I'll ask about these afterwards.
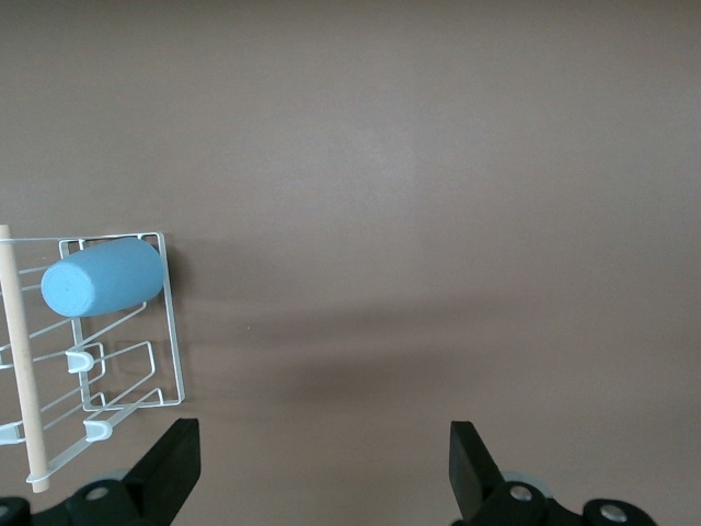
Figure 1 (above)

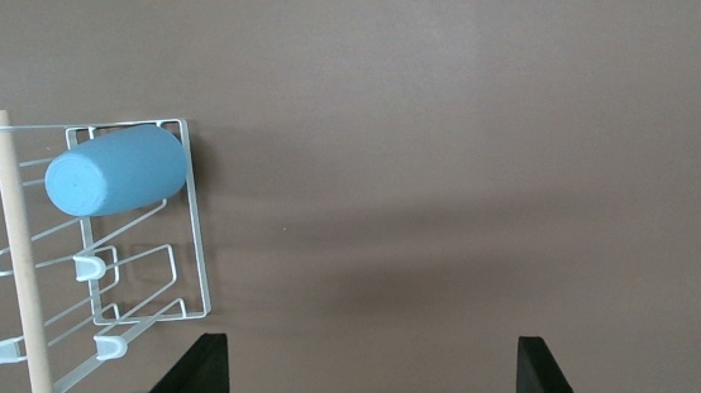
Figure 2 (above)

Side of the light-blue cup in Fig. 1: left.
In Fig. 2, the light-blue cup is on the left.
